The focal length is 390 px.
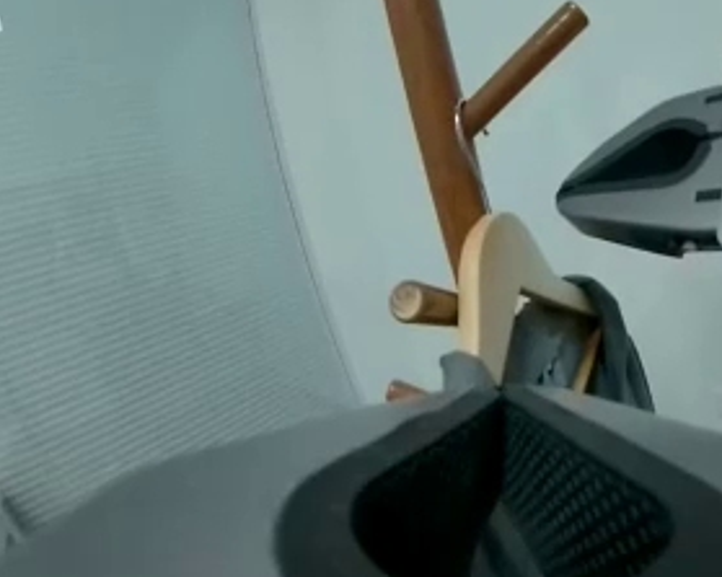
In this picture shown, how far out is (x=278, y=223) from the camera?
97.9 centimetres

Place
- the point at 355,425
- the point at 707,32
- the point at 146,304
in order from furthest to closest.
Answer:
1. the point at 146,304
2. the point at 707,32
3. the point at 355,425

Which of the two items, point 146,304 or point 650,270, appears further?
point 146,304

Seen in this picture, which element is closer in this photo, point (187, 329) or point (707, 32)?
point (707, 32)

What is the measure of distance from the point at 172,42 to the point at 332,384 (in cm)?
91.7

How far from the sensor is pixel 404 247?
0.960 meters

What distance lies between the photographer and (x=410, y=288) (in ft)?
0.449

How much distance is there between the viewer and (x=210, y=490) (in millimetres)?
73

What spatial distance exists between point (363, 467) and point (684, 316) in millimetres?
777

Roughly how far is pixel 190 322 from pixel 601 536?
2.971ft

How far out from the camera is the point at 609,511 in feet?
0.217

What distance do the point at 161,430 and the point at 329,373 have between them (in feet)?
1.372

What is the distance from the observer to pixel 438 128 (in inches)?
6.46

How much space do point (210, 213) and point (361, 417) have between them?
883 mm

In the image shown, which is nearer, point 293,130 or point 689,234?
point 689,234

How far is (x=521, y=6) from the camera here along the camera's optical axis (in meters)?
0.555

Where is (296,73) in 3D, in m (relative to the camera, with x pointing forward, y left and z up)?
(0.960, 0.197, 0.550)

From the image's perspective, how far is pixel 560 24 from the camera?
0.417ft

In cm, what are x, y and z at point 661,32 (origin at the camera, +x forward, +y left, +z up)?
(41.2, -46.9, 40.9)

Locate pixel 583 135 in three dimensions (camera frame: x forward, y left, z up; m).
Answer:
(0.570, -0.383, 0.263)

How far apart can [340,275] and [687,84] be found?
904 mm

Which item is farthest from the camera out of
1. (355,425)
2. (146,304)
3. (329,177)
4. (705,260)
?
(329,177)

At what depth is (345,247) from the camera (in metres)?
1.060
